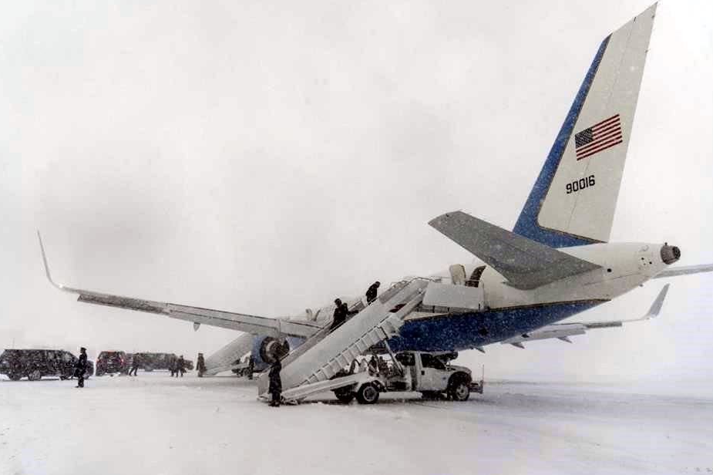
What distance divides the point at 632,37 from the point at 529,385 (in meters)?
17.2

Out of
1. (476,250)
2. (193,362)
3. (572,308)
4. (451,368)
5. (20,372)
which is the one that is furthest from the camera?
(193,362)

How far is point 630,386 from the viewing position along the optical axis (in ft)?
79.4

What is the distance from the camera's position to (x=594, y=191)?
11.4 metres

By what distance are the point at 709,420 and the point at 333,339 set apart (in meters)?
8.56

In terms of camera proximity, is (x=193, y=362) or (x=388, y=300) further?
(x=193, y=362)

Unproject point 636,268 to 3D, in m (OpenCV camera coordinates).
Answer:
(5.77, 0.65, 10.47)

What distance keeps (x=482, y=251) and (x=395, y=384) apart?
5.25 meters

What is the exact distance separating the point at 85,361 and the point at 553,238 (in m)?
15.3

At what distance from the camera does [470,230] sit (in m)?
9.03

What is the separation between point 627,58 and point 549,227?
4.10 metres

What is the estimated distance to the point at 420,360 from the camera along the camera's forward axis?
1419 cm

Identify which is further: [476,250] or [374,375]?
[374,375]

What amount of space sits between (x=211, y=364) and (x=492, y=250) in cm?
1939

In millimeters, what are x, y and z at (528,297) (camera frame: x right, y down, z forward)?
(4249, 1480, 12535)

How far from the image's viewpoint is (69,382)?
64.9 feet

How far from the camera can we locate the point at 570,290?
38.2 ft

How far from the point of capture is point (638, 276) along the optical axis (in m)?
10.5

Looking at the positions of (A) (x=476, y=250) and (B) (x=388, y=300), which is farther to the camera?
(B) (x=388, y=300)

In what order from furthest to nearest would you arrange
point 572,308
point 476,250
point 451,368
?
point 451,368, point 572,308, point 476,250

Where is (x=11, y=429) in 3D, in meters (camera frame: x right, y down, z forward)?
(-5.40, 3.02, 7.91)

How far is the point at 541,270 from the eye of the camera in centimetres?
1133

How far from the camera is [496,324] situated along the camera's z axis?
13389 mm
